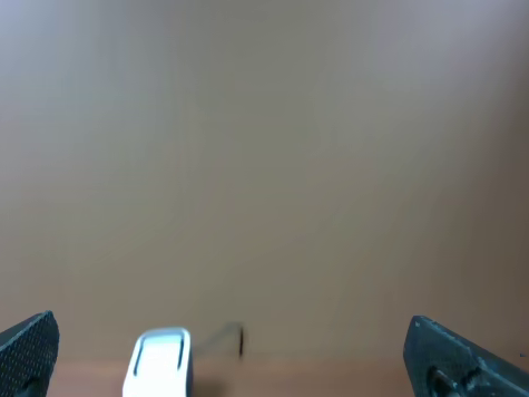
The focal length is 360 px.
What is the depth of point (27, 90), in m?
0.690
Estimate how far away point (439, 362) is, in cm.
7.9
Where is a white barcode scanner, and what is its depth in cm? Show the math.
Location: (159, 375)
Opposite edges: (129, 364), (192, 364)
Apparent span = 192 - 129 = 63 px
Actual span ≈ 10.0 cm
Depth = focal length · actual span / apparent span = 360 · 10.0 / 63 = 57.1 cm
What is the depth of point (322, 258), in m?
0.614
